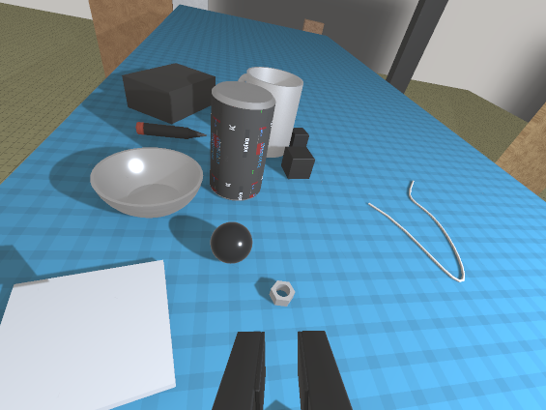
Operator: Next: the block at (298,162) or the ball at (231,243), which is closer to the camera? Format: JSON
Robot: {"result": "ball"}
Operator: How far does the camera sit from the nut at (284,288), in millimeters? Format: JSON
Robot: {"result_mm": 246}
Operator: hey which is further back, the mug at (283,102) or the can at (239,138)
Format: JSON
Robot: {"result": "mug"}
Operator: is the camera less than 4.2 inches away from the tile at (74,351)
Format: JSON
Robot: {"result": false}
